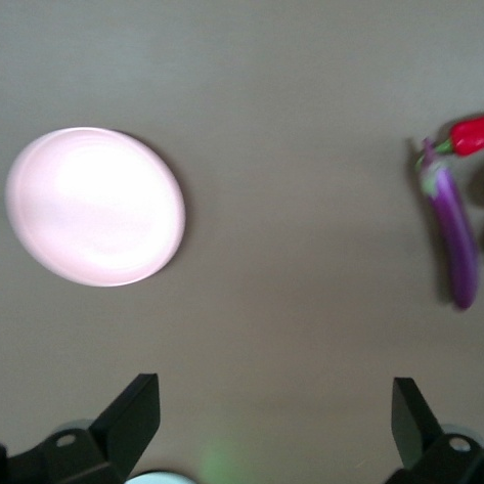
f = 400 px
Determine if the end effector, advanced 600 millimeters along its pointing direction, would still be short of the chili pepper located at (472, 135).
no
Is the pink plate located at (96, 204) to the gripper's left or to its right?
left
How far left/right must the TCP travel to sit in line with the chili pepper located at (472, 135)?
right 21.7 centimeters
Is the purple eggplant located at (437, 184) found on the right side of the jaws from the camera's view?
yes
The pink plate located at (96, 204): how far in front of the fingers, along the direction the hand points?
33.3 centimeters
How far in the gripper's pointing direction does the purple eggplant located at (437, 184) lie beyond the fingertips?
33.6 centimeters
